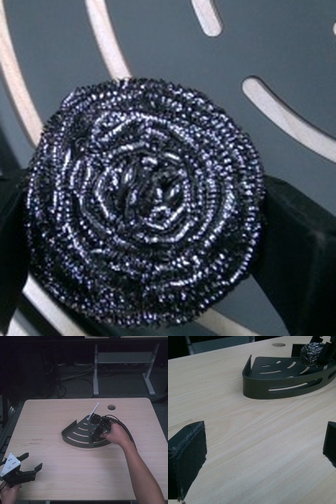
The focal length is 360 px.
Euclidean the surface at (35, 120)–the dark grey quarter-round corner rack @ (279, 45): 4.0 inches
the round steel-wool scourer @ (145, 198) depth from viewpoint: 2.7 inches
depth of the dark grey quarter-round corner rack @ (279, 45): 5.9 inches
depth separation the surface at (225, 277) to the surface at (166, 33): 2.9 inches
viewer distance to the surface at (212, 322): 5.8 inches
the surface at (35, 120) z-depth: 5.4 inches
